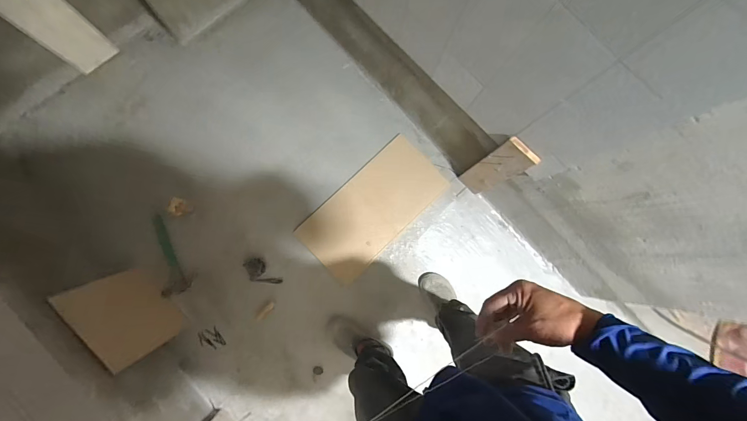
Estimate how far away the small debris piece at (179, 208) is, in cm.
121.4
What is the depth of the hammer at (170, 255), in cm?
123.7
